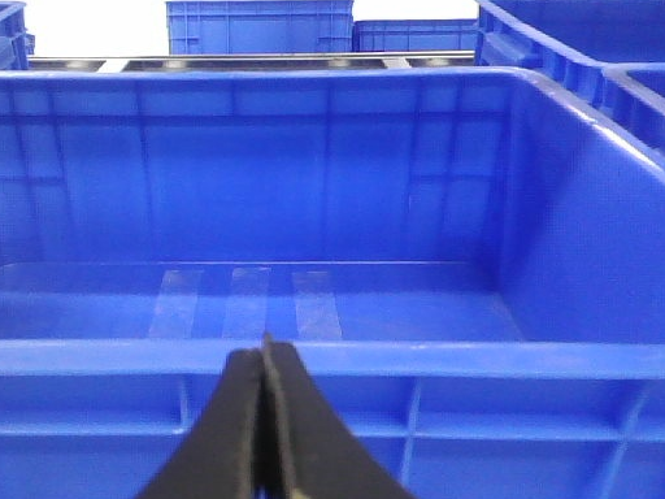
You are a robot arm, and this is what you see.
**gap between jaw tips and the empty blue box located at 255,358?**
13 mm.

